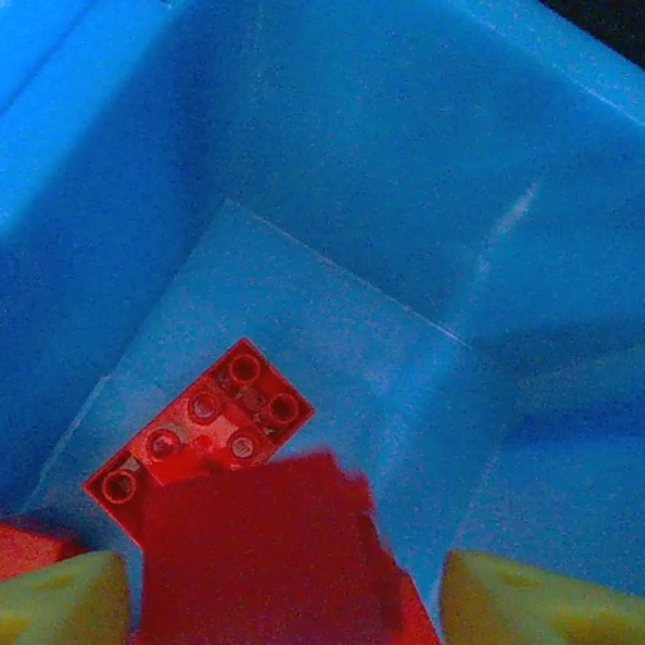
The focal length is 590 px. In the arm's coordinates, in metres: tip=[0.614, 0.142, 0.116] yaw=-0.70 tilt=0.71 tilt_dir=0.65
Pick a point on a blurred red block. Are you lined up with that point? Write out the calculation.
Blurred red block: pixel (259, 572)
Spot straight below the gripper: (273, 572)
Gap right in the image ≈ -0.002 m
Gap up in the image ≈ -0.001 m
Image right, in the arm's axes = (cos(yaw), sin(yaw)) = (cos(-0.70), sin(-0.70)) = (0.765, -0.644)
Image up, in the arm's axes = (-sin(yaw), cos(yaw)) = (0.644, 0.765)
Move = gap right × image right + gap up × image up = -0.002 × (0.765, -0.644) + (-0.001) × (0.644, 0.765) = (-0.002, 0.001) m
Goal = tip + move = (0.614, 0.142) + (-0.002, 0.001) = (0.612, 0.143) m
Length of the move = √((-0.002)² + 0.001²) = 0.002 m
Lined up (within 0.02 m)? 0.002 < 0.02, so yes
